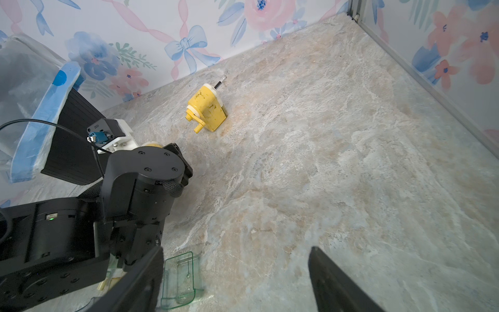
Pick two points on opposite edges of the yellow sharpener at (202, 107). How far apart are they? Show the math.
Actual size ≈ 8.6 cm
Endpoints: (191, 97), (220, 124)
Size in pixels = sqrt((220 - 191)^2 + (124 - 97)^2) = 40 px
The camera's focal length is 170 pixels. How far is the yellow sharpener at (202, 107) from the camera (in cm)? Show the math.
Depth = focal length * actual size / size in pixels = 170 * 8.6 / 40 = 36.5 cm
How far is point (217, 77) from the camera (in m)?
0.541
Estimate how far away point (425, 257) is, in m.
0.208
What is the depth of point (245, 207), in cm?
30.9
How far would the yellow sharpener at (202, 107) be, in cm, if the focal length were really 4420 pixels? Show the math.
Depth = focal length * actual size / size in pixels = 4420 * 8.6 / 40 = 950.3 cm
